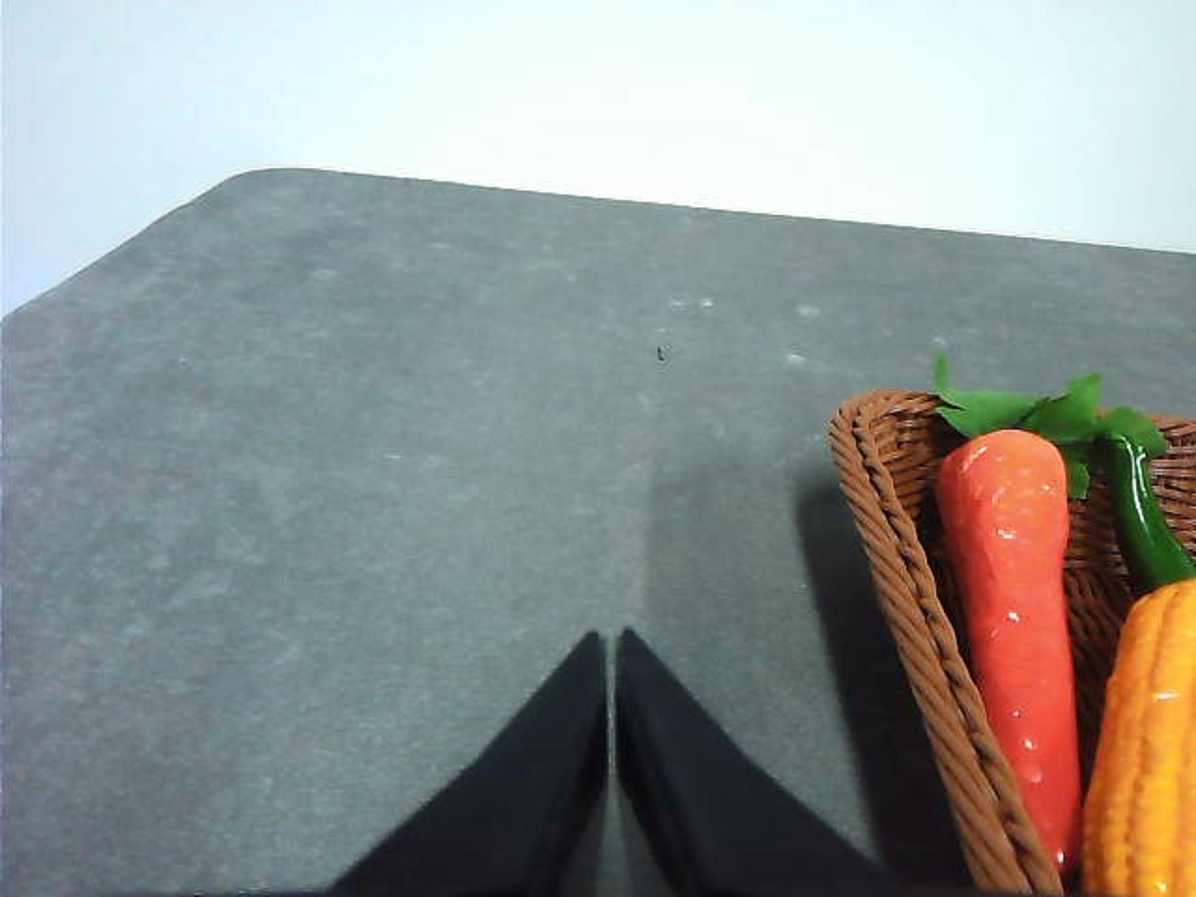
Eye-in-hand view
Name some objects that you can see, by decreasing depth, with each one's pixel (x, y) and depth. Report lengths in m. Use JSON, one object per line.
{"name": "brown wicker basket", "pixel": [888, 447], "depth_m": 0.315}
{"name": "green chili pepper", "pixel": [1153, 555], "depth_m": 0.289}
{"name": "red carrot", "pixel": [1002, 496], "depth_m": 0.272}
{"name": "orange corn cob", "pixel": [1140, 804], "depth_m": 0.190}

